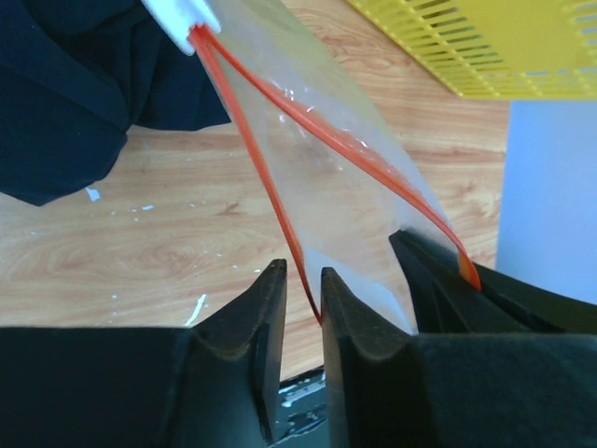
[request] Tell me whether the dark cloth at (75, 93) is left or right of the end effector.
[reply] Left, that's it.
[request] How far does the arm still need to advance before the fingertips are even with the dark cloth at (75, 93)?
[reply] 9.0 centimetres from the fingertips.
